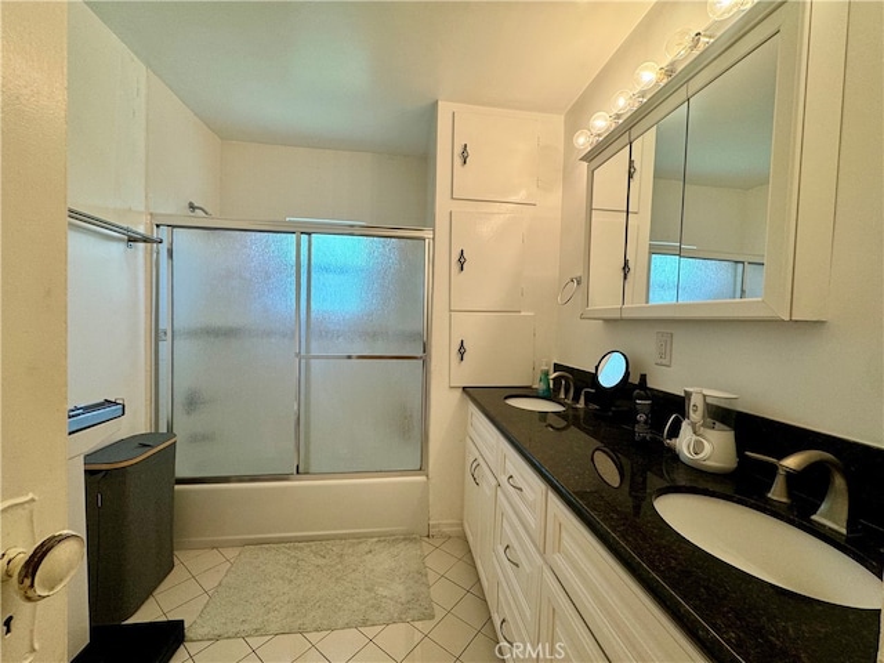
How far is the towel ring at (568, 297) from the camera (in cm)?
204.0
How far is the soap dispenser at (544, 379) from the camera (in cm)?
198.0
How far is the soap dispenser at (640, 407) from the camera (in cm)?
126.9
